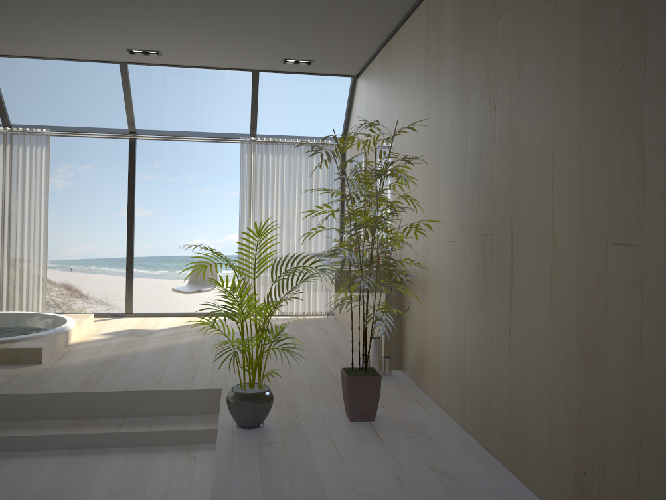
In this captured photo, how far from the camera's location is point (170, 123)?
1656 cm

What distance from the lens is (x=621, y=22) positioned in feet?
6.40

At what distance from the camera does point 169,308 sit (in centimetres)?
1684

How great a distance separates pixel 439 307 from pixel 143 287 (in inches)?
560

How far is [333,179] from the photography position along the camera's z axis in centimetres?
695

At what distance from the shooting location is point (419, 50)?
13.6ft

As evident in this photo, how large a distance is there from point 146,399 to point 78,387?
480 mm

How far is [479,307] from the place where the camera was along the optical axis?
3.13 metres

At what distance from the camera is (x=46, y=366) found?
452 cm

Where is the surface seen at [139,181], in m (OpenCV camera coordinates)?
(-5.43, -1.92, 16.41)

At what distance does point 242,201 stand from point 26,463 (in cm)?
391

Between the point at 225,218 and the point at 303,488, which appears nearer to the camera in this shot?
the point at 303,488

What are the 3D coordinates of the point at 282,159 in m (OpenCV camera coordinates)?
(-0.59, -1.06, 6.88)

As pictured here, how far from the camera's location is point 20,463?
3.41 meters

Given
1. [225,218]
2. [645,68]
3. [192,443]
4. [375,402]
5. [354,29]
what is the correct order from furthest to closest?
1. [225,218]
2. [354,29]
3. [192,443]
4. [375,402]
5. [645,68]

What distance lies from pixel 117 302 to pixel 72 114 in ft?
17.2

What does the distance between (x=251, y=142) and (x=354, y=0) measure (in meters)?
2.88

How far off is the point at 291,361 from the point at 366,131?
2453 mm

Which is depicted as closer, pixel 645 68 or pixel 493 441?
pixel 645 68

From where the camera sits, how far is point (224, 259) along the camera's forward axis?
3.17m

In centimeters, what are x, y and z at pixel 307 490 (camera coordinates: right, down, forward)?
(-11, 102, 255)

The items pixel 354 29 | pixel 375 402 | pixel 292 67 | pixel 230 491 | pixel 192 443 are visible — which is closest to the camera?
pixel 230 491

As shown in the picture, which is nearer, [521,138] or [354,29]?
[521,138]
